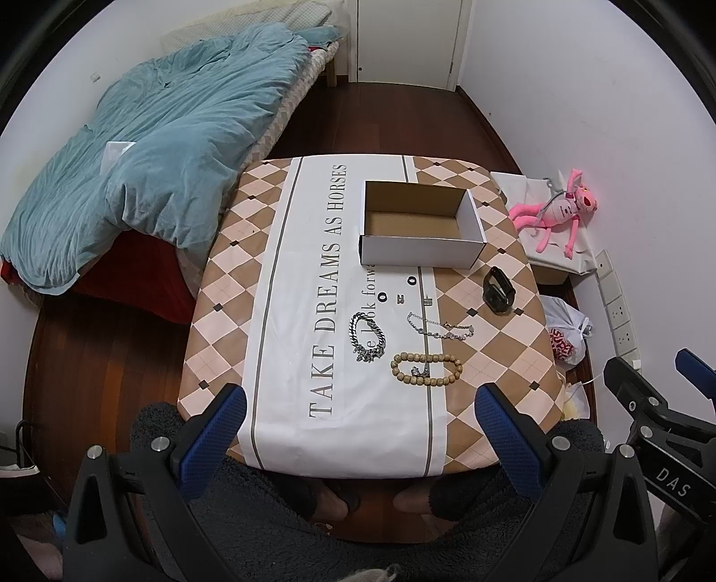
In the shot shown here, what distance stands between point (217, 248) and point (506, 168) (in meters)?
1.539

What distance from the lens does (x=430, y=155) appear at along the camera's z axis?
1.274 metres

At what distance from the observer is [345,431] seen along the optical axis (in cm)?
31.1

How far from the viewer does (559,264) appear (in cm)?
72.9

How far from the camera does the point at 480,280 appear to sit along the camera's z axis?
16.06 inches

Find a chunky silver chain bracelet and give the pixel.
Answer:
(368, 336)

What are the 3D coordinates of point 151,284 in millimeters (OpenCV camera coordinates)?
(-499, -49, 518)

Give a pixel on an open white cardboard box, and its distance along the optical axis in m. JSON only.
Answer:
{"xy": [421, 228], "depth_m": 0.449}

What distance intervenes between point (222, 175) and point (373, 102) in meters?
1.688

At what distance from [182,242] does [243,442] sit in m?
0.335

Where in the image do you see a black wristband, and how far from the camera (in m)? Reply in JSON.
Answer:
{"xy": [498, 291], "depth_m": 0.362}

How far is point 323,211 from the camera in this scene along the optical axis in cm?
46.5

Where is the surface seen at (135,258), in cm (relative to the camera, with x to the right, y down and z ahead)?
(-49.9, -10.4, 45.5)

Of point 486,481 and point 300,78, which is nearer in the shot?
point 486,481

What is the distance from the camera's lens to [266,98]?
56.1 centimetres

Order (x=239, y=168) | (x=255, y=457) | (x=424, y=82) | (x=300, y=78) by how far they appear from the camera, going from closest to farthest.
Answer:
(x=255, y=457), (x=239, y=168), (x=300, y=78), (x=424, y=82)

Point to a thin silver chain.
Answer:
(440, 329)

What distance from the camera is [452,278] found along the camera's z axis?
0.409 metres

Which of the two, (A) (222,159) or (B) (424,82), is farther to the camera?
(B) (424,82)

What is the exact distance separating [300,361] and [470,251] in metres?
0.284

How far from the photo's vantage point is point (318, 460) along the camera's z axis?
303 millimetres
